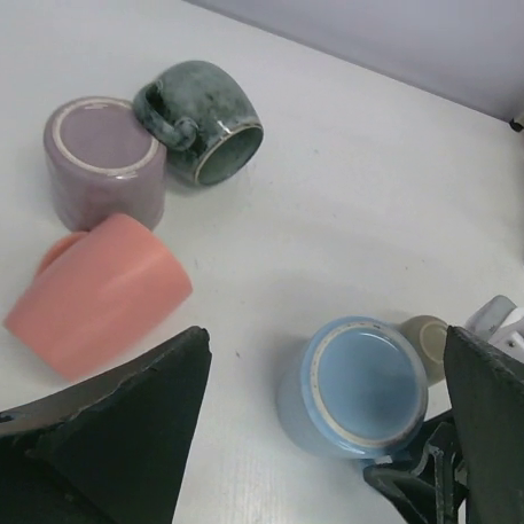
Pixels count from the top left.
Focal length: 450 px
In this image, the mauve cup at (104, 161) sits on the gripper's left.
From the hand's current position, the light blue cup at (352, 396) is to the right.
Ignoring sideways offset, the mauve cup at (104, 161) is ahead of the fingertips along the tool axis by 183 mm.
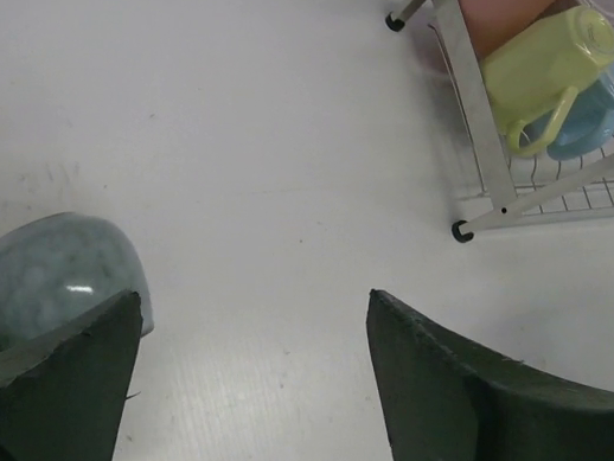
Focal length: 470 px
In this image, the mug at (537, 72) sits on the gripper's right.
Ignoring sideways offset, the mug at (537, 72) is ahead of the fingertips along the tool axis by 306 mm.
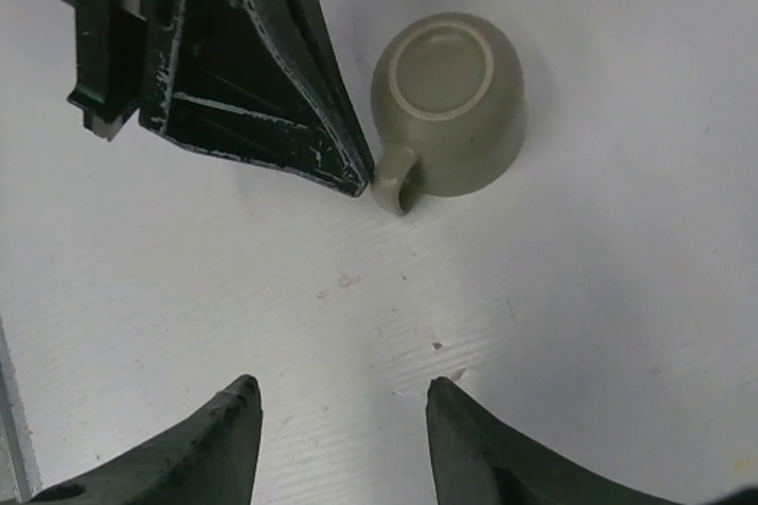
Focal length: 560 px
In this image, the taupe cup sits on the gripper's right.
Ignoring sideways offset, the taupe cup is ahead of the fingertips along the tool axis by 125 mm.
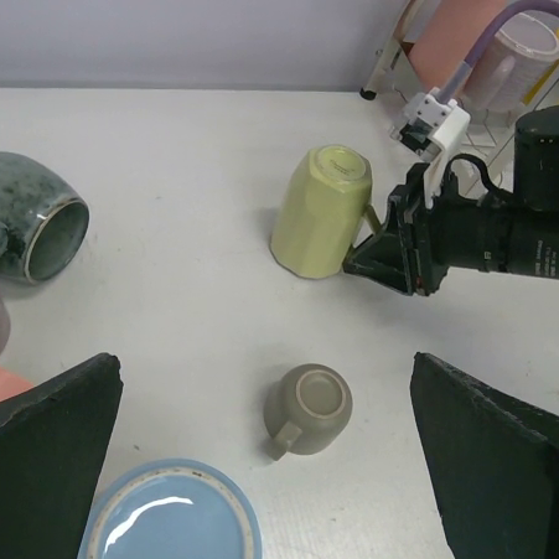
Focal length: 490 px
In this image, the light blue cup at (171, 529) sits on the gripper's left.
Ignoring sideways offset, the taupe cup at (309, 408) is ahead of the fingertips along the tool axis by 90 mm.
